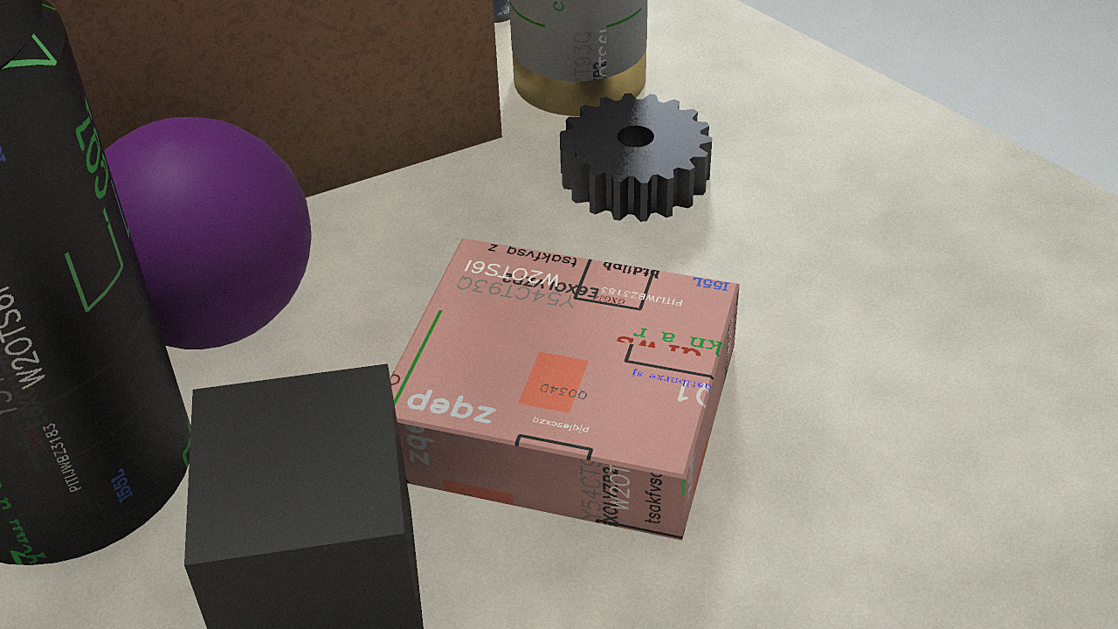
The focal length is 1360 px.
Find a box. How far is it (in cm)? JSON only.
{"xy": [566, 385], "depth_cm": 35.9}
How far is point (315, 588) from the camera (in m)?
0.298
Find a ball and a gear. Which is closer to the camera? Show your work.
Ball: pixel (210, 227), depth: about 36.6 cm
Gear: pixel (635, 156), depth: about 44.8 cm
Comparison: 36.6 < 44.8
Closer to the camera: ball
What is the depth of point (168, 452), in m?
0.355
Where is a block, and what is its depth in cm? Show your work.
Position in the image: (300, 505)
Edge pixels: (186, 519), (408, 495)
Span in pixels = sqrt((408 - 186)^2 + (519 - 495)^2) = 223 px
Actual span: about 4.8 cm
Depth = focal length * actual span / span in pixels = 1360 * 4.8 / 223 = 29.3 cm
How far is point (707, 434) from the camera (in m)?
0.370
